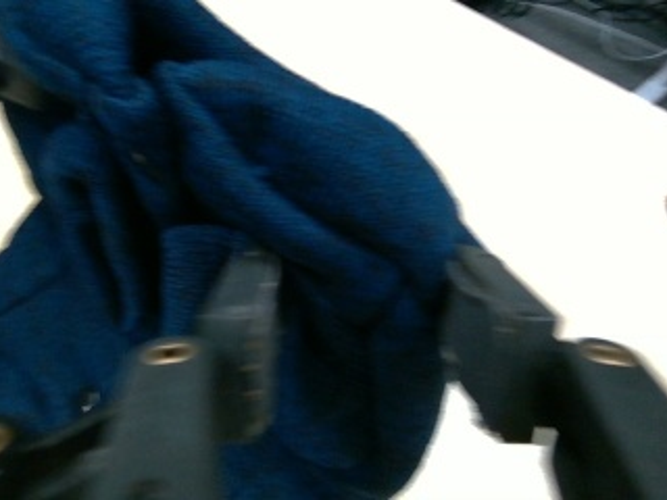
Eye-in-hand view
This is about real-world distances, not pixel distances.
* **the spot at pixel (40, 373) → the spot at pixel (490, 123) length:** 0.320 m.
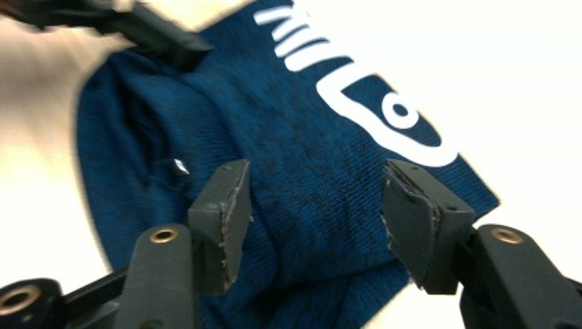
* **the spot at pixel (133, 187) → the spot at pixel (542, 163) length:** 0.253 m.
